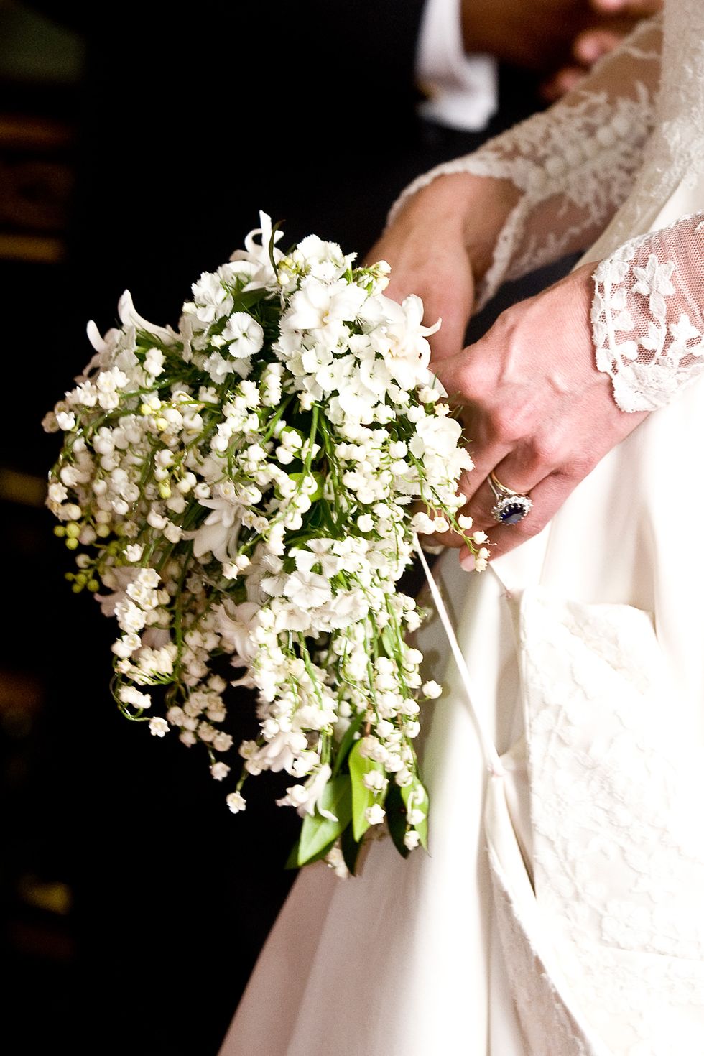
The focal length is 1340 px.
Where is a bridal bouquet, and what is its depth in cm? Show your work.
Location: (271, 526)
Edges: (261, 215), (314, 858)
Size in pixels = √((314 - 261)² + (858 - 215)²) = 645 px
Actual size ≈ 28.6 cm
Depth = focal length × actual size / size in pixels = 1340 × 28.6 / 645 = 59.4 cm
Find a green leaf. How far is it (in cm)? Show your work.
Location: (361, 789)
Edges: (360, 740), (360, 838)
Size in pixels = 838 - 740 = 98 px
Actual size ≈ 4.8 cm
Depth = focal length × actual size / size in pixels = 1340 × 4.8 / 98 = 65.6 cm
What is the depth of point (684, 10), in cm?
67.3
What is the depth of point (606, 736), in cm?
61.3
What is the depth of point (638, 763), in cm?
60.7
